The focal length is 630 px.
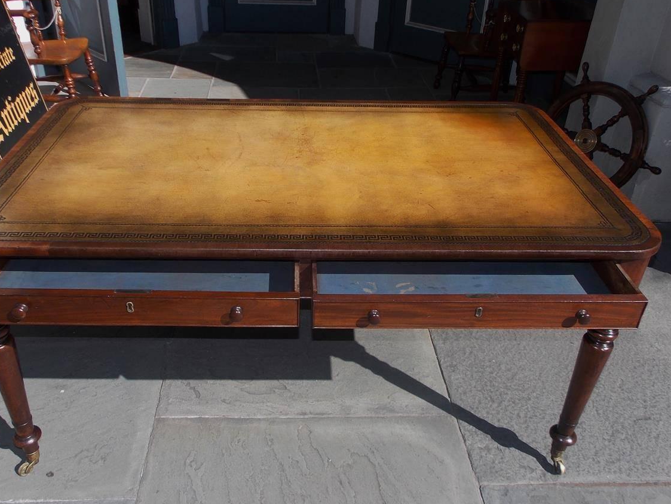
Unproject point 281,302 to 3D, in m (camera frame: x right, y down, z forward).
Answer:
(-0.15, 0.14, 1.74)

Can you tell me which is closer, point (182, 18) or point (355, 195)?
point (355, 195)

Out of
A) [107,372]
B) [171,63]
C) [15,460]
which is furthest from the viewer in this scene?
[171,63]

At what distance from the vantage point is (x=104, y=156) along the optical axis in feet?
7.15

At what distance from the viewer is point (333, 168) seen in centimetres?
217

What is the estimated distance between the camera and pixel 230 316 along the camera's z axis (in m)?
1.77

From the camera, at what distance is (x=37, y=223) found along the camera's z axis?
1.79 m

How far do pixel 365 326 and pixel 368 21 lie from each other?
5.67 metres

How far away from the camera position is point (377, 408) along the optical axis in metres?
2.55

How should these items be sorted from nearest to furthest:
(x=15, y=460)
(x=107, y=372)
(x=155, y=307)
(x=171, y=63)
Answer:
(x=155, y=307), (x=15, y=460), (x=107, y=372), (x=171, y=63)

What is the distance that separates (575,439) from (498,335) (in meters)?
0.80

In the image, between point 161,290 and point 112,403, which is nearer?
point 161,290

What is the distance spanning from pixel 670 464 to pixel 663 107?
207 centimetres

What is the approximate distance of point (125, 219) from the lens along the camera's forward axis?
71.7 inches

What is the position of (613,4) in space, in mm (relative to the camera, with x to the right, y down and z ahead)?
(1656, -1475, 3852)

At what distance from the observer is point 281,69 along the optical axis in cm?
616

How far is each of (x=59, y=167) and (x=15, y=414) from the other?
84cm

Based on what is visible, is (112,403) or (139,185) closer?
(139,185)

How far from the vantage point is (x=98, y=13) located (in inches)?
181

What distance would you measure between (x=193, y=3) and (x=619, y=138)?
4.77m

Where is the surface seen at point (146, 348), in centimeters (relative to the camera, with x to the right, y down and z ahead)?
(-85, 43, 280)

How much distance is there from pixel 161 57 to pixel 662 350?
5.36m

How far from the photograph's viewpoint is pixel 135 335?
287 centimetres
